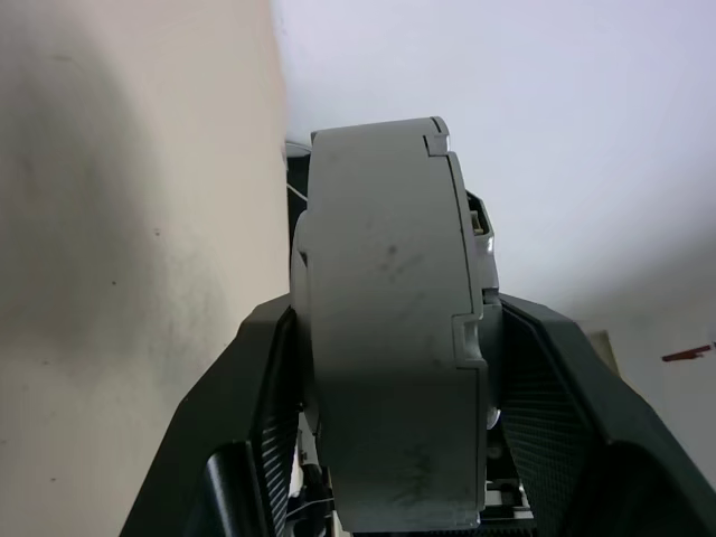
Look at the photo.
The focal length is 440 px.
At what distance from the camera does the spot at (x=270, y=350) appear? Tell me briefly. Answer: Approximately 7.3cm.
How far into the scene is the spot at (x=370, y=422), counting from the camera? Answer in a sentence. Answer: I'd estimate 7.7cm.
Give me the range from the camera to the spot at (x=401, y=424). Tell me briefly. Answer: Roughly 7.7cm.
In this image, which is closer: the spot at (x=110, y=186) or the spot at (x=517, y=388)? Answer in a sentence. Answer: The spot at (x=517, y=388) is in front.
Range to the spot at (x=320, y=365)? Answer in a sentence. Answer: I'd say 7.5cm.
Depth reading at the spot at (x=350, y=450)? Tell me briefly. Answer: Estimated at 8.0cm.
